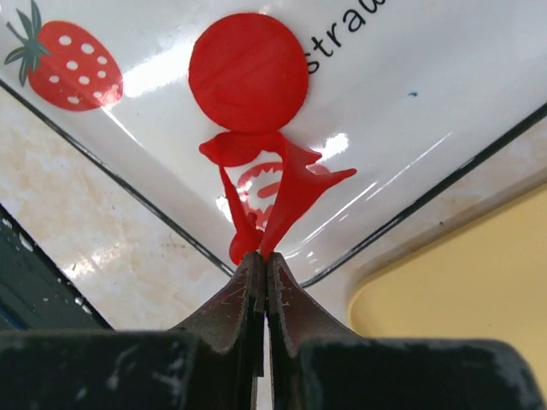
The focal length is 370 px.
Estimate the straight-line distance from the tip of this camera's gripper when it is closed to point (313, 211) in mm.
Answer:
96

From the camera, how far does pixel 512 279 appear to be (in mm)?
255

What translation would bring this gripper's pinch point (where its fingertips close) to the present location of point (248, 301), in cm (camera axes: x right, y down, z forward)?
(-0.3, 0.3, -5.6)

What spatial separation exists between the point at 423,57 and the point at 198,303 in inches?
8.80

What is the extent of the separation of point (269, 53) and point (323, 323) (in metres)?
0.159

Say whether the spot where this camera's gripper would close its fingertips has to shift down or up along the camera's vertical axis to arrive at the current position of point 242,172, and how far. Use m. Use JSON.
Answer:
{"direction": "up", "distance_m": 0.042}

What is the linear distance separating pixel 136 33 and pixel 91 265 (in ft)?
0.546

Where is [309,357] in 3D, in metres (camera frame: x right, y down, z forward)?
(0.003, 0.014, 0.034)

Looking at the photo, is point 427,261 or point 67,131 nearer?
point 67,131

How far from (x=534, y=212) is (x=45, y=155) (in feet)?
1.029

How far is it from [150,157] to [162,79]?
1.92 inches

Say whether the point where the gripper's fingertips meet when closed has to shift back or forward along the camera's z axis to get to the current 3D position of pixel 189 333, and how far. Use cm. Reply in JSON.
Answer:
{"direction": "back", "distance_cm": 11.4}

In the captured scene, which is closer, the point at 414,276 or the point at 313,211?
the point at 313,211

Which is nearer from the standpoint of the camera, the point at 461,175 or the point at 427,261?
the point at 461,175

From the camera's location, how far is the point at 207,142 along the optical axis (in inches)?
8.64

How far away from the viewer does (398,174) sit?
0.225m

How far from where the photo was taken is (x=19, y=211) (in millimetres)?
254

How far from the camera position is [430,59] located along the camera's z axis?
0.641 feet

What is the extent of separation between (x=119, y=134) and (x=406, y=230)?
0.631 feet

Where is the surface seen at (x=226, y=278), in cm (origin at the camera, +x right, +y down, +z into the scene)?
(-3.5, 5.3, 27.0)

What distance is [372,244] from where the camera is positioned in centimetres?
25.1

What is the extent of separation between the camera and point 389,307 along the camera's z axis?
271 millimetres

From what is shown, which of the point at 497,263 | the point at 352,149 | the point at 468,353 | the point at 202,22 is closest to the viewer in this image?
the point at 468,353

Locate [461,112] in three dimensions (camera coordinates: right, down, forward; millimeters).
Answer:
(106, -52, 206)

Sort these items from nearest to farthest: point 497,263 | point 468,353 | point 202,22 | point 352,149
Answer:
point 468,353 < point 202,22 < point 352,149 < point 497,263

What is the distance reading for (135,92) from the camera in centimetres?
21.1

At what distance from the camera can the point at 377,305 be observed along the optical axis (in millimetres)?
271
